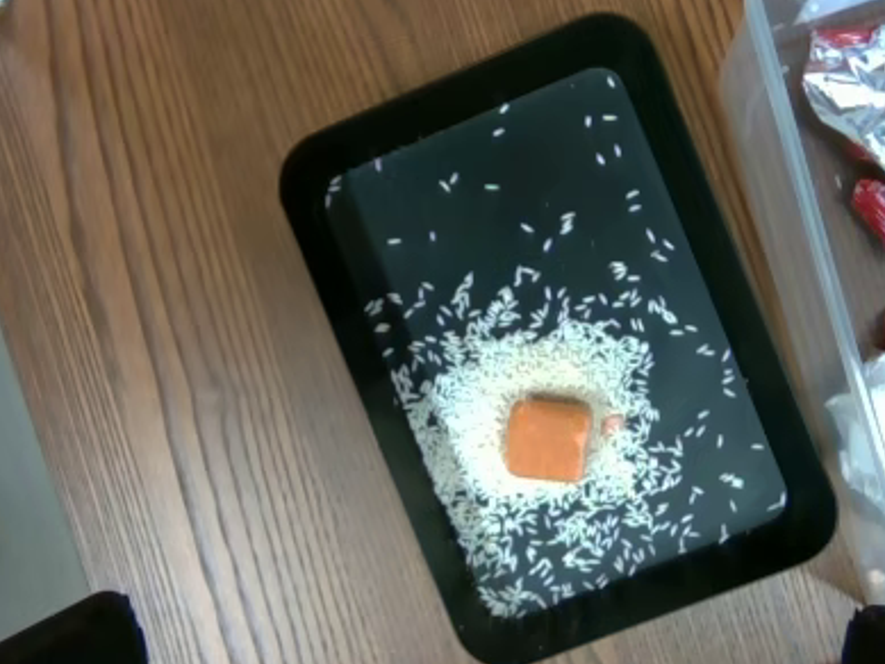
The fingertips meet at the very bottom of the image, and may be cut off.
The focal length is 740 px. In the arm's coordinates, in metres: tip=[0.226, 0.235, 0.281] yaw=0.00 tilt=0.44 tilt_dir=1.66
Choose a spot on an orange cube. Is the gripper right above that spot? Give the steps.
Orange cube: pixel (549, 426)
Going straight down, the gripper lands at: (515, 434)
Gap right in the picture ≈ 0.016 m
Gap up in the picture ≈ 0.004 m
Picture right, in the arm's axes = (cos(yaw), sin(yaw)) = (cos(0.00), sin(0.00)) = (1.000, 0.000)
Picture up, in the arm's axes = (-sin(yaw), cos(yaw)) = (0.000, 1.000)
Move = gap right · picture right + gap up · picture up = 0.016 · (1.000, 0.000) + 0.004 · (0.000, 1.000) = (0.016, 0.004) m
Target = tip + move = (0.226, 0.235) + (0.016, 0.004) = (0.242, 0.239) m
Length of the move = √(0.016² + 0.004²) = 0.016 m
Lined up (within 0.02 m)? 0.016 < 0.02, so yes
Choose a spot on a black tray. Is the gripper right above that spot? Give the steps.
Black tray: pixel (599, 42)
Going straight down, the gripper lands at: (515, 434)
Gap right in the picture ≈ 0.040 m
Gap up in the picture ≈ 0.194 m
Picture right, in the arm's axes = (cos(yaw), sin(yaw)) = (cos(0.00), sin(0.00)) = (1.000, 0.000)
Picture up, in the arm's axes = (-sin(yaw), cos(yaw)) = (0.000, 1.000)
Move = gap right · picture right + gap up · picture up = 0.040 · (1.000, 0.000) + 0.194 · (0.000, 1.000) = (0.040, 0.194) m
Target = tip + move = (0.226, 0.235) + (0.040, 0.194) = (0.266, 0.429) m
Length of the move = √(0.040² + 0.194²) = 0.198 m
Lined up (within 0.02 m)? 0.198 ≥ 0.02, so no
